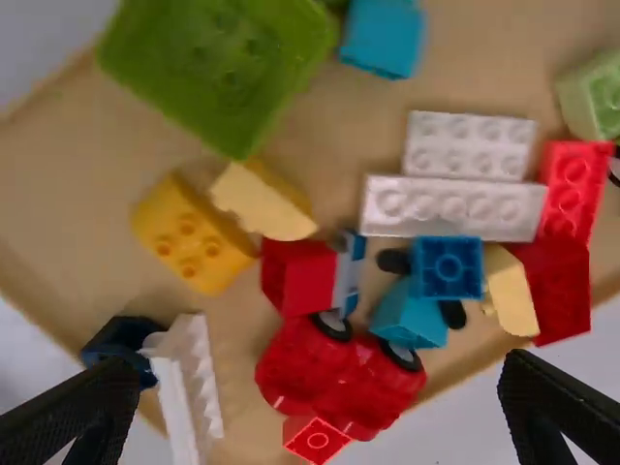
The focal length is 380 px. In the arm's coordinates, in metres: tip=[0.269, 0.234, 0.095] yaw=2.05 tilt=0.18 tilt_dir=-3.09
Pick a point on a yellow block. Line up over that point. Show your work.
Yellow block: pixel (177, 225)
Spot straight below the gripper: (303, 244)
Error right in the picture ≈ -0.062 m
Error up in the picture ≈ 0.012 m
Picture right, in the arm's axes = (cos(yaw), sin(yaw)) = (cos(2.05), sin(2.05)) = (-0.461, 0.887)
Picture up, in the arm's axes = (-sin(yaw), cos(yaw)) = (-0.887, -0.461)
Move = error right · picture right + error up · picture up = -0.062 · (-0.461, 0.887) + 0.012 · (-0.887, -0.461) = (0.018, -0.061) m
Target = tip + move = (0.269, 0.234) + (0.018, -0.061) = (0.287, 0.173) m
Distance to move = √(0.018² + (-0.061)²) = 0.064 m
Lined up before moving (within 0.02 m)? 0.064 ≥ 0.02, so no
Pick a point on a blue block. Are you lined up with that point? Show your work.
Blue block: pixel (386, 29)
Spot straight below the gripper: (303, 244)
Error right in the picture ≈ 0.035 m
Error up in the picture ≈ 0.097 m
Picture right, in the arm's axes = (cos(yaw), sin(yaw)) = (cos(2.05), sin(2.05)) = (-0.461, 0.887)
Picture up, in the arm's axes = (-sin(yaw), cos(yaw)) = (-0.887, -0.461)
Move = error right · picture right + error up · picture up = 0.035 · (-0.461, 0.887) + 0.097 · (-0.887, -0.461) = (-0.102, -0.014) m
Target = tip + move = (0.269, 0.234) + (-0.102, -0.014) = (0.167, 0.220) m
Distance to move = √((-0.102)² + (-0.014)²) = 0.103 m
Lined up (within 0.02 m)? 0.103 ≥ 0.02, so no
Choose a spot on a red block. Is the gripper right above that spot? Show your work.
Red block: pixel (575, 167)
Spot straight below the gripper: (303, 244)
Error right in the picture ≈ 0.144 m
Error up in the picture ≈ 0.038 m
Picture right, in the arm's axes = (cos(yaw), sin(yaw)) = (cos(2.05), sin(2.05)) = (-0.461, 0.887)
Picture up, in the arm's axes = (-sin(yaw), cos(yaw)) = (-0.887, -0.461)
Move = error right · picture right + error up · picture up = 0.144 · (-0.461, 0.887) + 0.038 · (-0.887, -0.461) = (-0.100, 0.110) m
Target = tip + move = (0.269, 0.234) + (-0.100, 0.110) = (0.169, 0.344) m
Distance to move = √((-0.100)² + 0.110²) = 0.149 m
Lined up (within 0.02 m)? 0.149 ≥ 0.02, so no
